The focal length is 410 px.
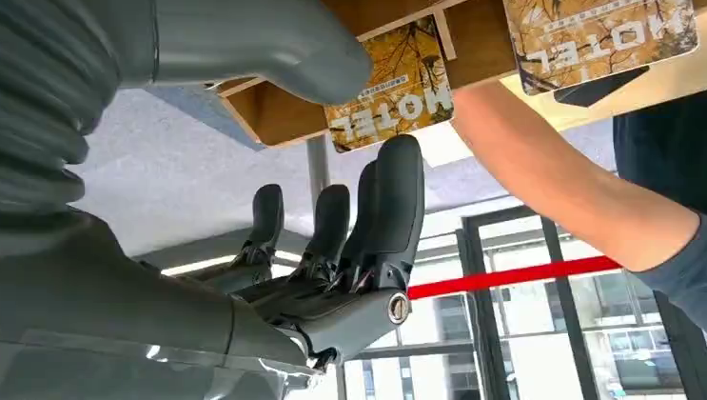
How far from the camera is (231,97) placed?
6.70 inches

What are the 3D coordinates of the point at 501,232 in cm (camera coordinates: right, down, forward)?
(90.0, 20.1, 251.2)

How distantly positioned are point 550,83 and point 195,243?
263.8 centimetres

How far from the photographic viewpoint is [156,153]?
1634mm

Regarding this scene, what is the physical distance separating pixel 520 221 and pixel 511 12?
2.556 meters

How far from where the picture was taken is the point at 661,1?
126mm

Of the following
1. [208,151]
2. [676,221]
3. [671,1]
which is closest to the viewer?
[671,1]

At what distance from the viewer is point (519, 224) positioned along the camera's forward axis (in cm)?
250.1

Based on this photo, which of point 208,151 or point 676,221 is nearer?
point 676,221

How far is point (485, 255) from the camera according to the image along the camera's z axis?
8.216ft

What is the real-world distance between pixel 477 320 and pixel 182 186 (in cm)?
177.9

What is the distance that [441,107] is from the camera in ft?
0.492

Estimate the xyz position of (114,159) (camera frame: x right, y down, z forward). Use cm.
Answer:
(-96.9, -16.4, 164.4)

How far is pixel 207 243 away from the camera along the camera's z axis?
8.271 feet

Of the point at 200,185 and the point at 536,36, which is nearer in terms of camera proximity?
the point at 536,36

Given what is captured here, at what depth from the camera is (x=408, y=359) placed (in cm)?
249.6

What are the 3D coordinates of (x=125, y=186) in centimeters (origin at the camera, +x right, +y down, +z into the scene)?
(-104.6, -6.3, 185.4)

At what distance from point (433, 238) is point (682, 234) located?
226.8cm

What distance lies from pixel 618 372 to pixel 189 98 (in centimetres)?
257.9

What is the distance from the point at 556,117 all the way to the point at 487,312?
2215 millimetres

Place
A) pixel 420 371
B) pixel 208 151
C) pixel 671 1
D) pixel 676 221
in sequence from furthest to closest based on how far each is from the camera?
pixel 420 371, pixel 208 151, pixel 676 221, pixel 671 1

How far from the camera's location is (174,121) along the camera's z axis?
4.781 feet

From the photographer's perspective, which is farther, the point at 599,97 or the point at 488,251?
the point at 488,251
